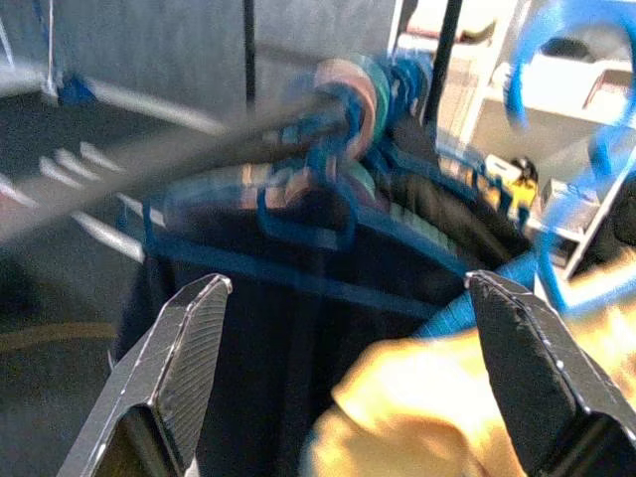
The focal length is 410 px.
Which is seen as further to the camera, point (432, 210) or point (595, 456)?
point (432, 210)

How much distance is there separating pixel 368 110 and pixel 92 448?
27.4 centimetres

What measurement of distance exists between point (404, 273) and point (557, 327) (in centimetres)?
26.6

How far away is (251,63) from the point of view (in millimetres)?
670

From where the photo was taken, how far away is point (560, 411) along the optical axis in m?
0.068

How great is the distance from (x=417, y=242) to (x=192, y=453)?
27.7 cm

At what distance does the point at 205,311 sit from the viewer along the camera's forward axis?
9.1 cm

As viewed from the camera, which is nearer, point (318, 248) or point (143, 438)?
point (143, 438)

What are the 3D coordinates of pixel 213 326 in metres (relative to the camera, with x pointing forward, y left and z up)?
(0.095, 0.025, -0.021)

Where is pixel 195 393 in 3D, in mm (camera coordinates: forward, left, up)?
(82, 25, -32)

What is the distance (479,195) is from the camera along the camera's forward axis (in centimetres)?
38.3

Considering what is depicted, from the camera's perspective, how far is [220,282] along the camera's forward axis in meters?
0.103

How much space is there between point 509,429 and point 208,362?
0.220 feet

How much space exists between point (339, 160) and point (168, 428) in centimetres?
25.9

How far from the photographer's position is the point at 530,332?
0.260ft

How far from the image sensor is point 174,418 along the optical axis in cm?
7.2

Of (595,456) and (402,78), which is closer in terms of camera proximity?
(595,456)

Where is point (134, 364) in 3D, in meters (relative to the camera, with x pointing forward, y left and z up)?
(0.074, 0.034, -0.023)

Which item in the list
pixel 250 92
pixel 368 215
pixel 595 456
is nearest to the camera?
pixel 595 456

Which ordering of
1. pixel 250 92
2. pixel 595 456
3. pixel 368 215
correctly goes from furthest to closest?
pixel 250 92 > pixel 368 215 > pixel 595 456

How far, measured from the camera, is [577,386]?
6.8cm

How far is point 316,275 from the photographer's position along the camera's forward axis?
358 millimetres
